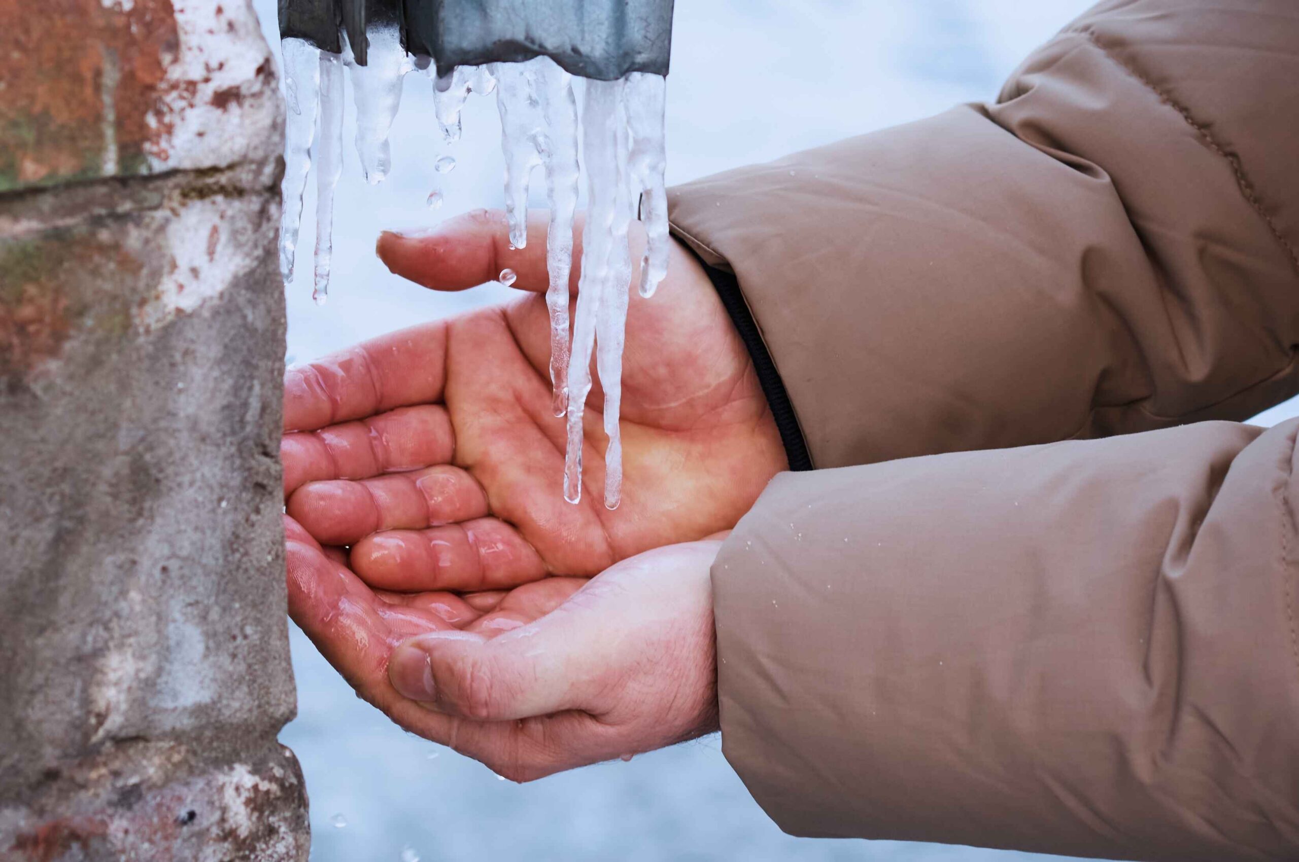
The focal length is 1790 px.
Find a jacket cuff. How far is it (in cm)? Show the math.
Pixel: (763, 366)
Endpoints: (687, 247), (807, 467)
Apparent span = √((807 - 687)² + (467 - 247)²) = 251 px
Actual span ≈ 9.1 cm
Distance = focal length · actual span / apparent span = 1790 · 9.1 / 251 = 64.9 cm
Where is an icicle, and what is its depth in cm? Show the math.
Pixel: (599, 267)
Endpoints: (576, 501), (611, 81)
Apparent span = √((611 - 576)² + (501 - 81)²) = 421 px
Actual span ≈ 12.2 cm
Distance = focal length · actual span / apparent span = 1790 · 12.2 / 421 = 51.9 cm
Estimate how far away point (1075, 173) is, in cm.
65.2
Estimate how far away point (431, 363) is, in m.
0.653
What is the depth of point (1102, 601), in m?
0.497
